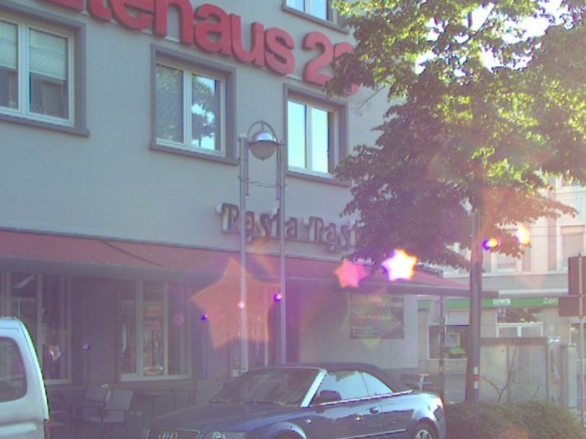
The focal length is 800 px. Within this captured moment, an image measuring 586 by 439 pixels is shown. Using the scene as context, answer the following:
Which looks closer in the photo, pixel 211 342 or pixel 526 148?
pixel 526 148

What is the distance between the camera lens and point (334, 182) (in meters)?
17.3

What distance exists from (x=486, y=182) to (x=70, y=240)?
705 cm

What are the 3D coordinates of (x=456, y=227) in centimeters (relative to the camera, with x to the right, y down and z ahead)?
(273, 18, 1494)

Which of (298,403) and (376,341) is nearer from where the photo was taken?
(298,403)

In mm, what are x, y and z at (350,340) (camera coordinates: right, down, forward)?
(1155, 2442, 17294)

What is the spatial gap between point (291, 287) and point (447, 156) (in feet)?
12.3

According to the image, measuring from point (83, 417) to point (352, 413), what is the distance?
4.71m

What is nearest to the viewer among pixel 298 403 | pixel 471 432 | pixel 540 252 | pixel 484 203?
pixel 298 403

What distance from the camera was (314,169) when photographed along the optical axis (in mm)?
17151

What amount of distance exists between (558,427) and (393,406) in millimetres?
4400

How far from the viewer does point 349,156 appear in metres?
14.4

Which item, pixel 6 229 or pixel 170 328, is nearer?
pixel 6 229

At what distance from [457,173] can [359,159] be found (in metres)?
1.85

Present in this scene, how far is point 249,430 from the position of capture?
8.13 meters

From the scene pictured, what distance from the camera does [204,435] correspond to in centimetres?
799

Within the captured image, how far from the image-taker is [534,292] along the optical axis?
1671 inches

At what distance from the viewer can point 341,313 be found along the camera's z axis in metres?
17.1

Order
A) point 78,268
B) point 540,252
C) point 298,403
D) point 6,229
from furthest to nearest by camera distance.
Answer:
point 540,252 > point 6,229 > point 78,268 > point 298,403

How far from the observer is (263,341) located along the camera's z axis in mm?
16687

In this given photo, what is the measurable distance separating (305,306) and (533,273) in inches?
1147

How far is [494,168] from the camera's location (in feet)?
45.3

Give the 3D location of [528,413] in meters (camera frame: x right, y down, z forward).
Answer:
(3.46, 2.82, 12.79)
